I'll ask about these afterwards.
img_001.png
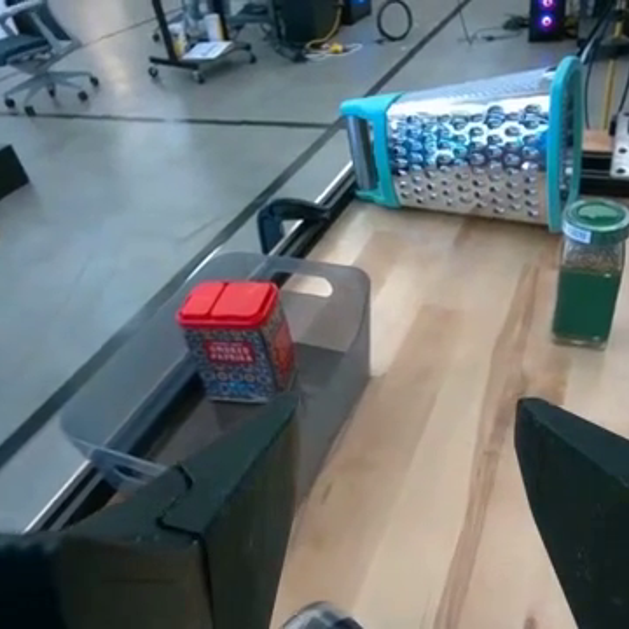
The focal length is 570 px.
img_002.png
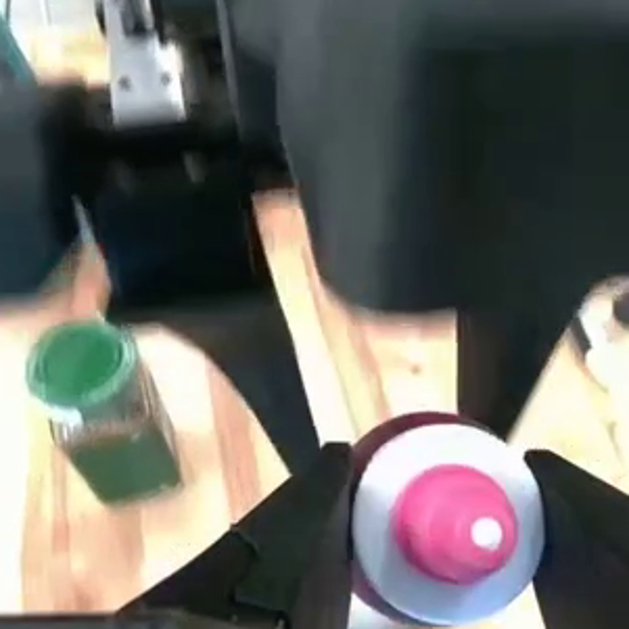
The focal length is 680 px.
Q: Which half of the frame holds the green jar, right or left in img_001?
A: right
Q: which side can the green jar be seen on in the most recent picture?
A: left
